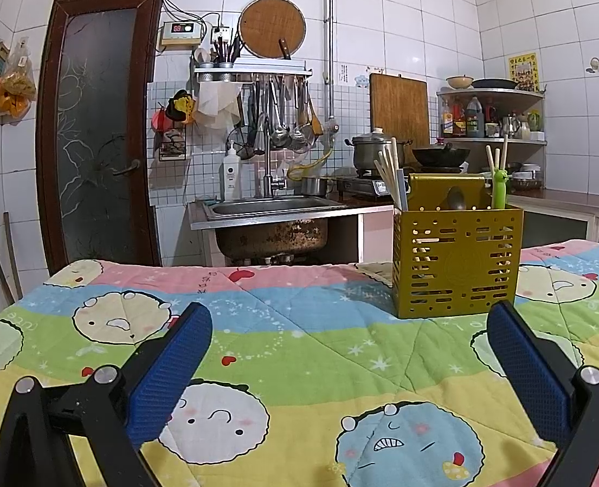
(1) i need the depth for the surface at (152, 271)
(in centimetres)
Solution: 52.9 centimetres.
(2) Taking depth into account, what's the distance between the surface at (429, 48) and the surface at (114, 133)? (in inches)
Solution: 77.9 inches.
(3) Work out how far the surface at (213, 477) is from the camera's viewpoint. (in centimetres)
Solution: 16.8 centimetres.
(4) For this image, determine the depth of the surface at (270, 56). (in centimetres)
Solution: 151.5 centimetres.
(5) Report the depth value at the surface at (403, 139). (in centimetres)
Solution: 186.8 centimetres.
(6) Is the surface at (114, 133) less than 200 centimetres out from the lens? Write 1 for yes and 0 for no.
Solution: 1
